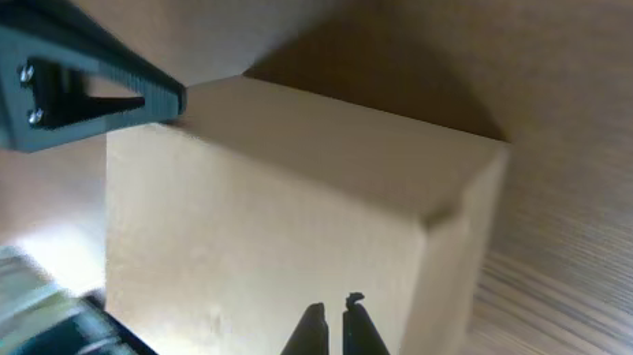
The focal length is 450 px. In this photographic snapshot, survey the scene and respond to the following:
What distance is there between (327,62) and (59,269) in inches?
25.43

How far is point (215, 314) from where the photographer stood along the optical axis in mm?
218

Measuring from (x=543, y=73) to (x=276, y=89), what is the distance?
16.1 cm

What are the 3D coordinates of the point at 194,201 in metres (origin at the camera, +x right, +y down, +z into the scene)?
(-0.056, 0.011, 0.209)

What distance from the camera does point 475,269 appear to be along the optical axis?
24.8 centimetres

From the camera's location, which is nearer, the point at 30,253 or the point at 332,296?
the point at 332,296

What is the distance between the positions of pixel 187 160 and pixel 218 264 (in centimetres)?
5.0

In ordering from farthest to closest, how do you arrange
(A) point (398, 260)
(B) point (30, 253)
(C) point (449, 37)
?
(B) point (30, 253), (C) point (449, 37), (A) point (398, 260)

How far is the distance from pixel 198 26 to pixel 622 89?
0.279 metres

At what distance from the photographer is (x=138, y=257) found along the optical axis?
24.4 centimetres

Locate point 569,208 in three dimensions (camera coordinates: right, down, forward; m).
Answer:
(0.127, 0.016, 0.216)

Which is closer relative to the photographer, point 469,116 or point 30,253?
point 469,116

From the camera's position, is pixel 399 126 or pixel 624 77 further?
pixel 399 126

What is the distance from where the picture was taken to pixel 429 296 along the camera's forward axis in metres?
0.178

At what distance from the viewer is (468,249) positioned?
0.700ft

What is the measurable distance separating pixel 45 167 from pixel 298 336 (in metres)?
0.647

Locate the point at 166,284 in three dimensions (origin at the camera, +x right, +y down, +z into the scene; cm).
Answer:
(-7.7, 5.5, 23.5)

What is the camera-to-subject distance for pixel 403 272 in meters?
0.155

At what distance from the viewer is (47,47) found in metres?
0.188

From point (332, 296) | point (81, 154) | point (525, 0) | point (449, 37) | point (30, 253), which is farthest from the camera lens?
point (30, 253)

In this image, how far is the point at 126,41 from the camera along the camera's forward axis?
15.74 inches

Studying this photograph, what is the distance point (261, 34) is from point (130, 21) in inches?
6.13

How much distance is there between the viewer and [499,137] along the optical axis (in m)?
0.225
